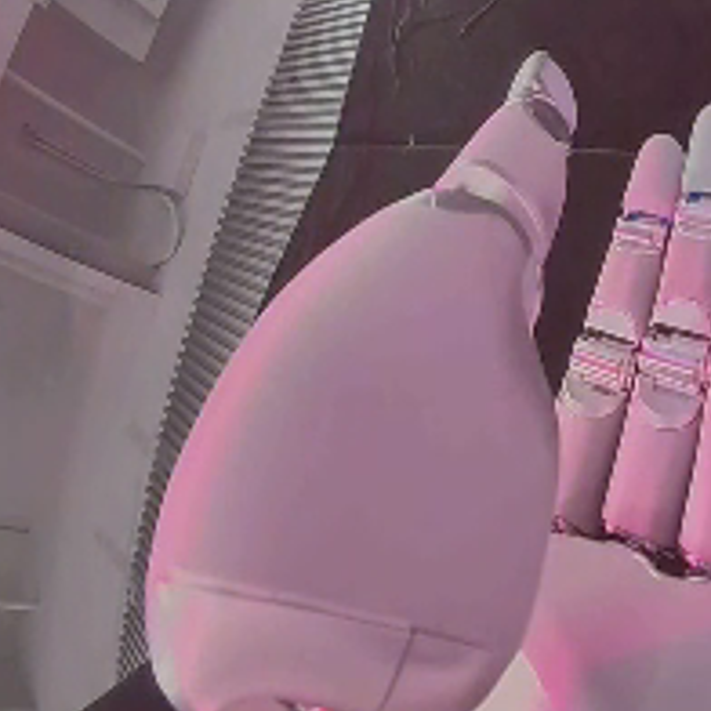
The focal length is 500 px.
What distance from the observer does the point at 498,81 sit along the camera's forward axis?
0.898 metres

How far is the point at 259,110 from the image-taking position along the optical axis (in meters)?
1.803

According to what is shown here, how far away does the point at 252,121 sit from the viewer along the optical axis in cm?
192.5

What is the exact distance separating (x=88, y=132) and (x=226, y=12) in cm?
71.3

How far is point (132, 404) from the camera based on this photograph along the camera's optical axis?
2.012 m

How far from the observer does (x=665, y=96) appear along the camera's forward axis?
24.57 inches

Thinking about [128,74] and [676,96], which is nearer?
[676,96]

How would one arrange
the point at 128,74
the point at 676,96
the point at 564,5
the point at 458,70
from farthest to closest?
the point at 128,74 → the point at 458,70 → the point at 564,5 → the point at 676,96

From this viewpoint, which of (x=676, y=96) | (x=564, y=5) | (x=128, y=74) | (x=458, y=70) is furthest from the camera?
(x=128, y=74)

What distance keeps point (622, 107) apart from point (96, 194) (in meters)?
1.950

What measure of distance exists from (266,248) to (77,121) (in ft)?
3.414

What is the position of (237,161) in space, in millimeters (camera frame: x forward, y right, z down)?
(1906, -485, -591)

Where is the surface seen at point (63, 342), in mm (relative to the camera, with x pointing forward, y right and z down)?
(1915, -1197, -1)

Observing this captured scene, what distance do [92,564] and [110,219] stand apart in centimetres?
112.4

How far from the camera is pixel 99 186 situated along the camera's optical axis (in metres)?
1.905

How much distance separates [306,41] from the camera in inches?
64.31

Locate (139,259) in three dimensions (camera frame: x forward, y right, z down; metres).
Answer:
(1.988, -0.899, -0.284)

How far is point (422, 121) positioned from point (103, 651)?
2.064 m

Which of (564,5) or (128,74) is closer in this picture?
(564,5)

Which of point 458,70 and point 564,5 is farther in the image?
point 458,70

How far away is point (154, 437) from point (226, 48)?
4.322 ft

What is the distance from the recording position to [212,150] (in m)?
1.961

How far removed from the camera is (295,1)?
6.470 feet
